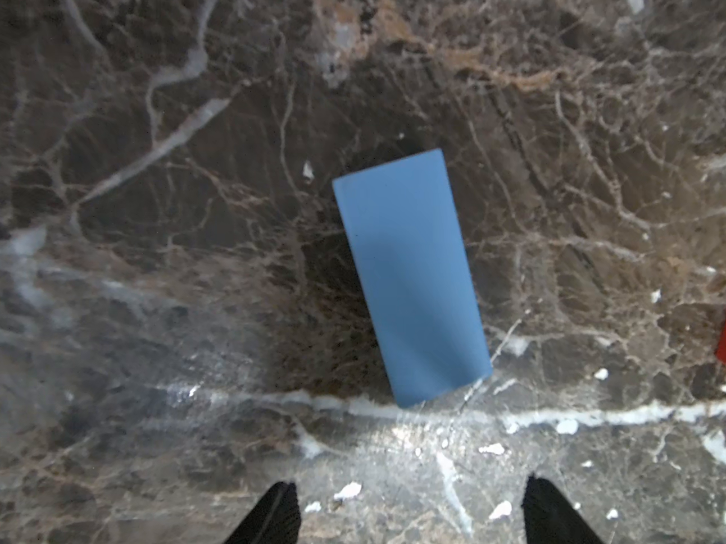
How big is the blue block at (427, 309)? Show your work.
Physical span ≈ 6.0 cm
Opposite edges: (385, 164), (451, 390)
Apparent span = √((451 − 385)² + (390 − 164)²) = 235 px
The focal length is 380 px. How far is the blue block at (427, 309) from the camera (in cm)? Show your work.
Distance = focal length × physical span / apparent span = 380 × 6.0 / 235 = 9.7 cm
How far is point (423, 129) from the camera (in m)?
0.11
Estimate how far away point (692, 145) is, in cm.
12.3
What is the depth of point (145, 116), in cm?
9.6
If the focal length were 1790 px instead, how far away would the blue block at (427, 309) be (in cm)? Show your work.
Distance = focal length × physical span / apparent span = 1790 × 6.0 / 235 = 45.7 cm
